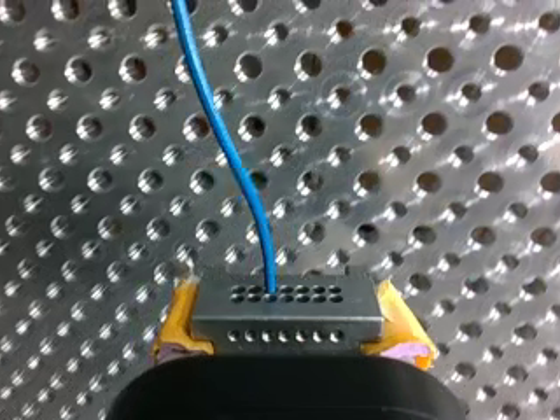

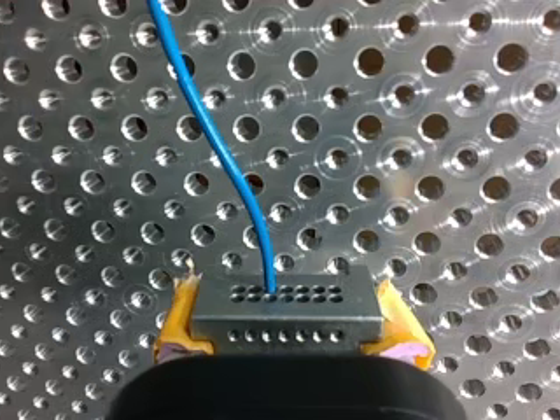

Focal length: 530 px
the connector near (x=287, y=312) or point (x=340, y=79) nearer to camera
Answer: The connector near (x=287, y=312).
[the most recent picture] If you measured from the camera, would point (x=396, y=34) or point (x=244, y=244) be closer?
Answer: Point (x=396, y=34).
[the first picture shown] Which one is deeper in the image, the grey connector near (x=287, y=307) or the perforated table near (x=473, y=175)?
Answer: The perforated table.
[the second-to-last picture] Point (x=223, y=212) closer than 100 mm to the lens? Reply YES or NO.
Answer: NO.
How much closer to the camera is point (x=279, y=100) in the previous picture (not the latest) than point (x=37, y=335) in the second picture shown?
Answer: 50 mm.
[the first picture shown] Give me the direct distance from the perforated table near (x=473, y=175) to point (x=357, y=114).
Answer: 45 mm.
